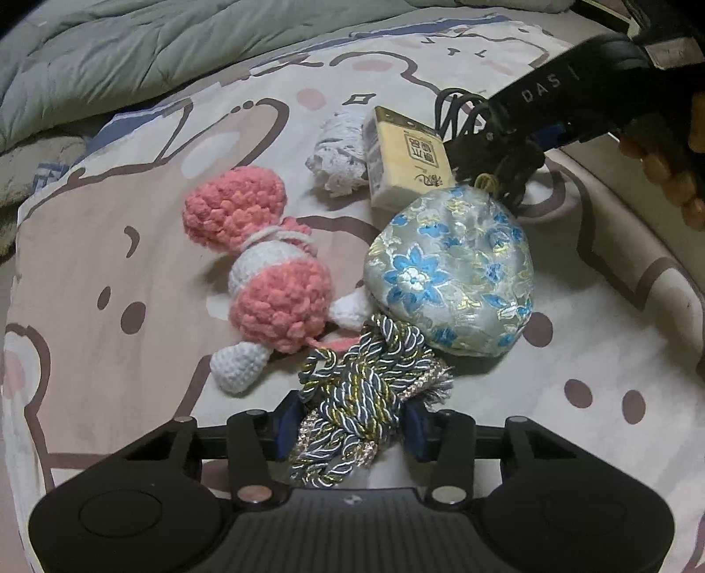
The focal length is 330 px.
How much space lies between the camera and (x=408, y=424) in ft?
0.386

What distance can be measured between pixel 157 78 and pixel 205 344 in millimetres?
494

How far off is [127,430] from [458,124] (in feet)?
1.142

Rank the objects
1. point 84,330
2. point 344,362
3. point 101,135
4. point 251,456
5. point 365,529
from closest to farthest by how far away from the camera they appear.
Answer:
point 365,529 < point 251,456 < point 344,362 < point 84,330 < point 101,135

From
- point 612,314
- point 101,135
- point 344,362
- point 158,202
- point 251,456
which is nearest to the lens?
point 251,456

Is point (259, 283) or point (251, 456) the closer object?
point (251, 456)

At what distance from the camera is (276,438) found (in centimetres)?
9.8

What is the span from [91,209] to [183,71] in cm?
32.1

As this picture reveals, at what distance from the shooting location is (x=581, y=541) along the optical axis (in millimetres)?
38

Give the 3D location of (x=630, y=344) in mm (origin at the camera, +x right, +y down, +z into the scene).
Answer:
(175, 14, 151)

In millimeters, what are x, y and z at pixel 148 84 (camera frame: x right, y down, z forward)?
(-327, -382, 347)

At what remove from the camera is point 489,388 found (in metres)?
0.155

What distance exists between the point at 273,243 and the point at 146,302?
0.382 ft

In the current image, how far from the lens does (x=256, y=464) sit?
0.072 metres

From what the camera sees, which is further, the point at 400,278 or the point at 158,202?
the point at 158,202

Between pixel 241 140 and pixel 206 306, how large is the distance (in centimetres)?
17.5

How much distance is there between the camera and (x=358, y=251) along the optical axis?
200mm

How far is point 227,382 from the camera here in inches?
6.19

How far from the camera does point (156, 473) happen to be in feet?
0.197

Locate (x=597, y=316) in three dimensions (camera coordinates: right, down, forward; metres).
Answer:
(0.152, -0.004, 0.162)

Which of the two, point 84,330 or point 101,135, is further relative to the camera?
point 101,135

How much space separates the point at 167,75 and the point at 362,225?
480mm

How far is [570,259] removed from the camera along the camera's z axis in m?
0.179
